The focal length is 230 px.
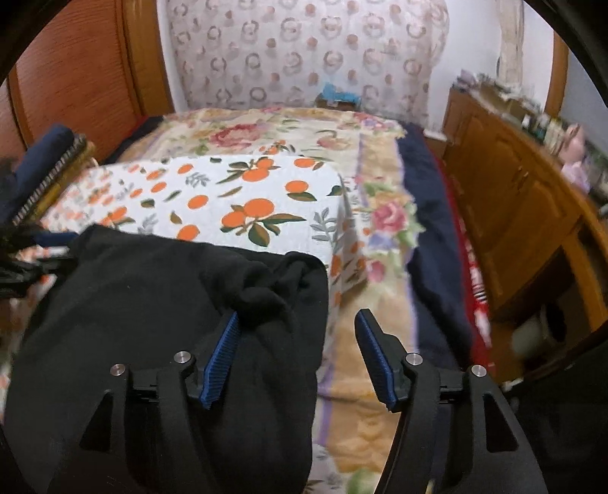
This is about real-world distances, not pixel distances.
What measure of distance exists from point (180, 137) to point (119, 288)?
1.15m

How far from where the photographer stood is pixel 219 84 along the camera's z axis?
1595 mm

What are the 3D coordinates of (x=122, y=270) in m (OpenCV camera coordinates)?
(-0.128, 0.013, 0.137)

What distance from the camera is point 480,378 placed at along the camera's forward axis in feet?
0.18

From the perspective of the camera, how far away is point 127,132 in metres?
0.93

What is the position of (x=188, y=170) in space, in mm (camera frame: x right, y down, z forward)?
(-129, -97, 245)

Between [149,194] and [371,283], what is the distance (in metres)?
0.41

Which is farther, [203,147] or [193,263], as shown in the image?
[203,147]

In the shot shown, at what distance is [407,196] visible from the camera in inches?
24.21

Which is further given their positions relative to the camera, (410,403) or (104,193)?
(104,193)

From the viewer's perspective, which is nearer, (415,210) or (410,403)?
(410,403)

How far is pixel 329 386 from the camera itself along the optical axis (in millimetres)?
321

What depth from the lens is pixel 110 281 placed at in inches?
5.09

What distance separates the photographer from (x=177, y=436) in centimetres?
4.0

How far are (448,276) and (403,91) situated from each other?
1662 mm

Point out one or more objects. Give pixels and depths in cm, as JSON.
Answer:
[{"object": "floral blanket", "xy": [289, 133], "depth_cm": 93.0}]

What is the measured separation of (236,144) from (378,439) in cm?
103.1

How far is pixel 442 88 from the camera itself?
125.6cm
